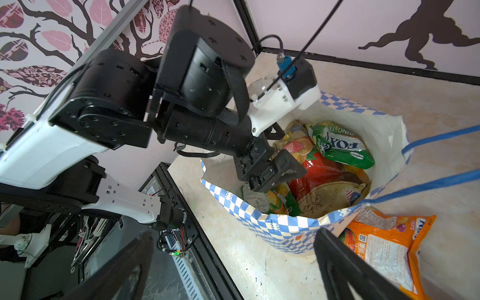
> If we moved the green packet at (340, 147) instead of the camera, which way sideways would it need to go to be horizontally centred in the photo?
left
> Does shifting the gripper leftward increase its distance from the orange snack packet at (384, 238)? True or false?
true
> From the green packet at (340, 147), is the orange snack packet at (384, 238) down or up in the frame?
down
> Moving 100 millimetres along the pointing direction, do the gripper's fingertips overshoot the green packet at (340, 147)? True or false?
false
